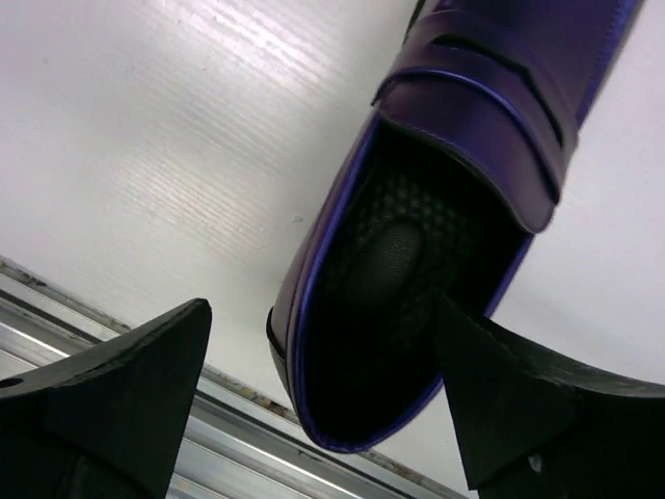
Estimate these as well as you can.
- required lateral move for the dark purple loafer: right
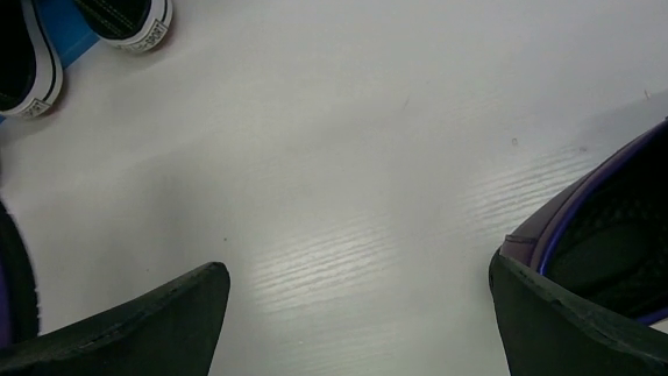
- required lateral move for the dark purple loafer at (642, 238): right
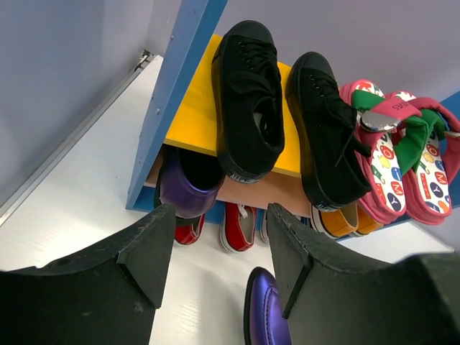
- required lateral move for the yellow top board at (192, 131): left
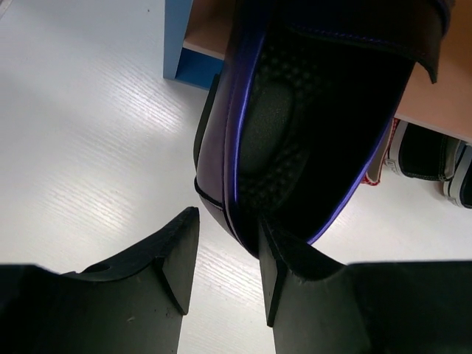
- required lateral move for the dark purple loafer: right
